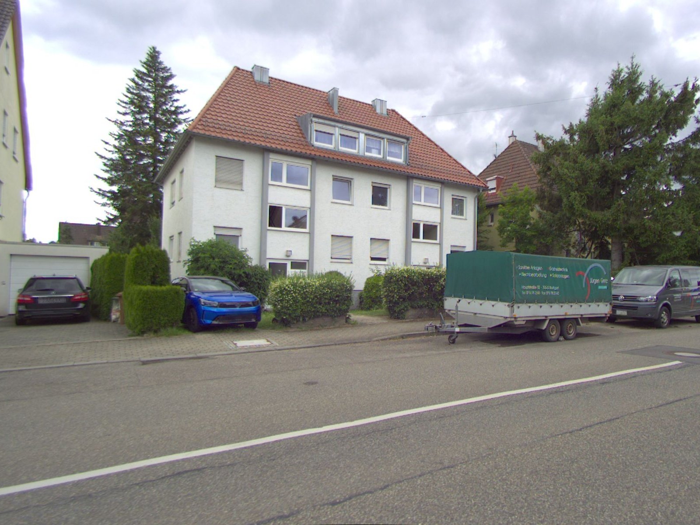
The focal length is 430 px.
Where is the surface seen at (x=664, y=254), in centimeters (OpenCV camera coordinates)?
(1667, -41, 2227)

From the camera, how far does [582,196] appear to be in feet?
76.2

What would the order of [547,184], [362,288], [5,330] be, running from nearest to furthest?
[5,330]
[362,288]
[547,184]

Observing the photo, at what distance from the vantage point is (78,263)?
58.4ft

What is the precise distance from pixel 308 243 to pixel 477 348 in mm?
11723

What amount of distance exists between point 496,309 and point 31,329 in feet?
39.7

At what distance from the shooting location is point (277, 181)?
19.1 meters

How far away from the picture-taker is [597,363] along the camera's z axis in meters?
7.42

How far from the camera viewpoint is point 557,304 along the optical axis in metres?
10.3

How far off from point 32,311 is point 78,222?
3092 inches

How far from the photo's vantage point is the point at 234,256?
16730 mm

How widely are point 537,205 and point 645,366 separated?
72.3ft

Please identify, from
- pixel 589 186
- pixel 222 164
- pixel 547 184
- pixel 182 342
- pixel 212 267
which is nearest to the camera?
pixel 182 342

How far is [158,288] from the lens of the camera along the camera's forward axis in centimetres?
1023

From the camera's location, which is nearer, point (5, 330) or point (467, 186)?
point (5, 330)

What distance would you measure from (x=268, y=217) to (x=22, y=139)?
12.0m

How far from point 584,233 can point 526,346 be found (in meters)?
21.9

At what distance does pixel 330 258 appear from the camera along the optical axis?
2066 centimetres

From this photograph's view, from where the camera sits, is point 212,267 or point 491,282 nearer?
point 491,282

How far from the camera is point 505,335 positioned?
11.0 meters

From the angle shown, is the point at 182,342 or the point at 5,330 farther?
the point at 5,330

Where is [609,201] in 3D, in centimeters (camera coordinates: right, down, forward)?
(1465, -330, 2384)

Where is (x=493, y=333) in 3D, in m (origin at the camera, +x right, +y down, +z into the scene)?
(3.82, 1.82, 11.34)
